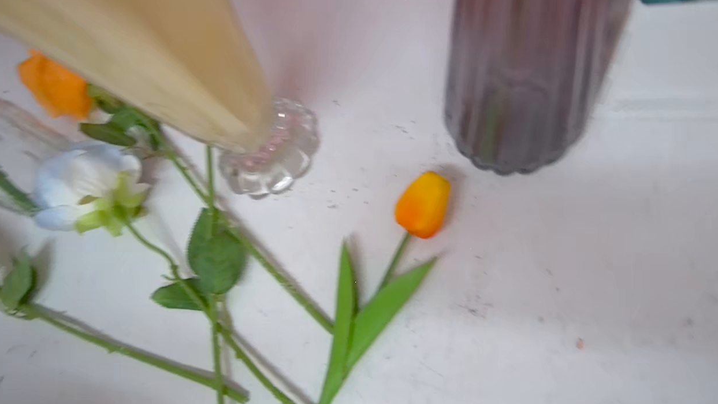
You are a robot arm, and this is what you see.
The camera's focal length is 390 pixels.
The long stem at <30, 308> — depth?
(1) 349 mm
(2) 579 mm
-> 1
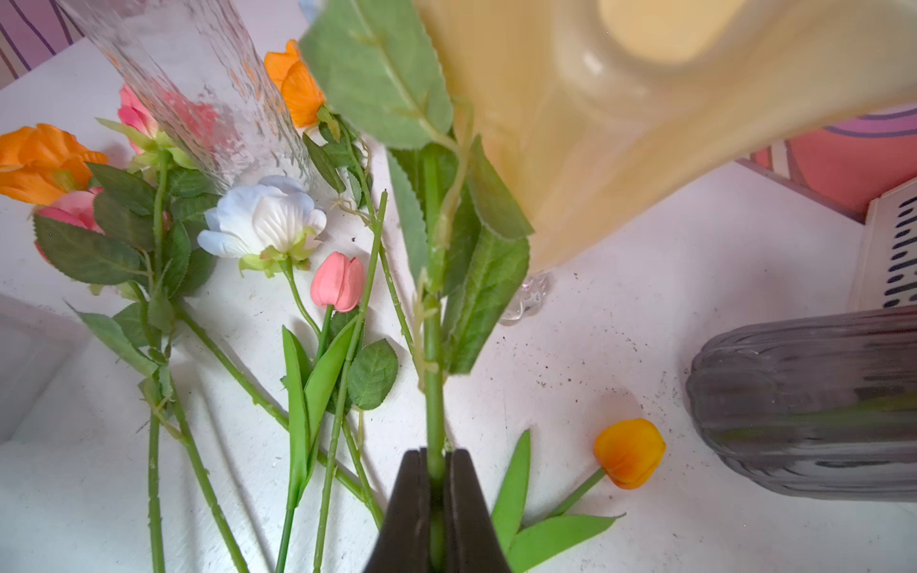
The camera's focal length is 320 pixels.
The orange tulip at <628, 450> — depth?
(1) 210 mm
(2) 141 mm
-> 1
